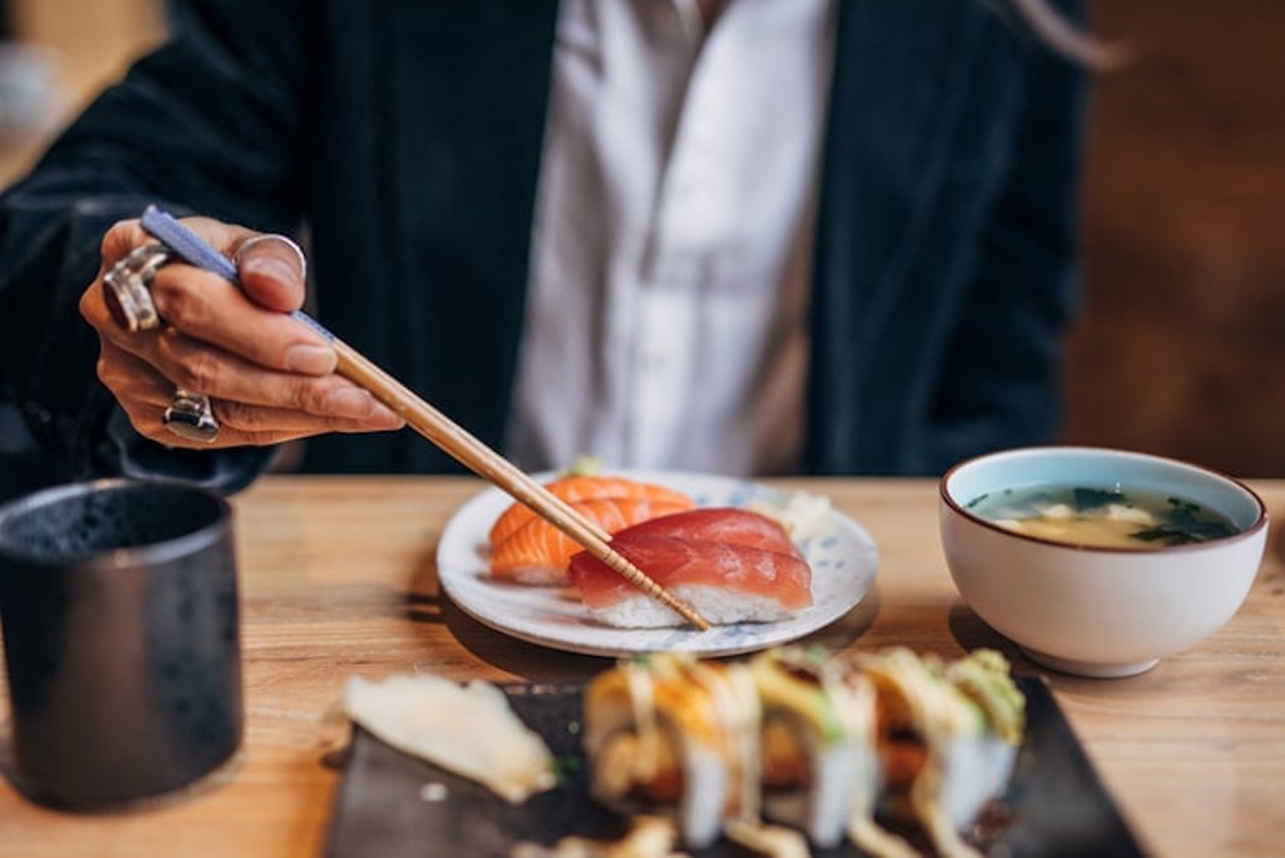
Along whichever side is longest, how long is the silver ring at (136, 287)? Answer in a sentence. -> Judging from the image, the silver ring at (136, 287) is about 2.8 cm long.
Could you tell me how long the soup bowl at (1098, 580) is in the real world? Answer in a sentence. -> The estimated length of the soup bowl at (1098, 580) is 10.1 cm.
What's the actual width across the raw fish slice at (693, 581)? Answer in a sentence. -> The real width of the raw fish slice at (693, 581) is roughly 2.8 cm.
need width of the wooden chopsticks at (433, 426)
Answer in a sentence. -> Edge to edge, the wooden chopsticks at (433, 426) span 0.8 cm.
What is the true length of the wooden chopsticks at (433, 426), not its size in pixels? Answer in a sentence. -> End to end, the wooden chopsticks at (433, 426) span about 22.7 cm.
Tell me the distance from the camera to the miso soup at (1102, 516). Answer in a sentence. -> The distance from the camera to the miso soup at (1102, 516) is 66.5 cm.
